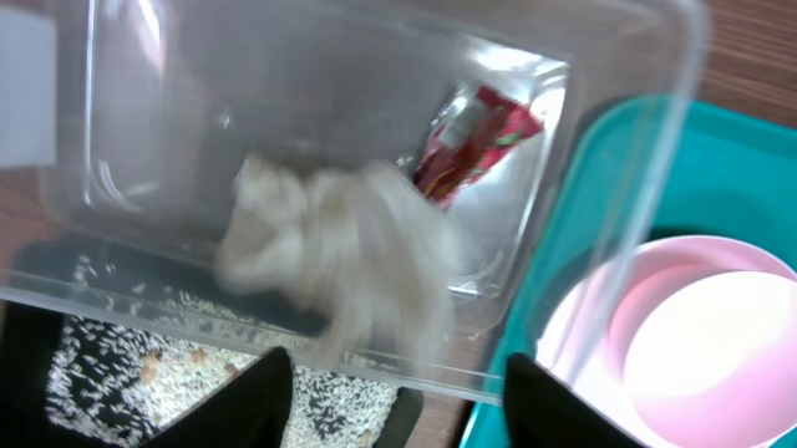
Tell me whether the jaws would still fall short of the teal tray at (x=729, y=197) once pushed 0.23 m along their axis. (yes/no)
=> no
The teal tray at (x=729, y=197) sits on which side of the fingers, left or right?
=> right
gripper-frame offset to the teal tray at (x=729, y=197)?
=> 0.220 m right, 0.029 m down, 0.178 m forward
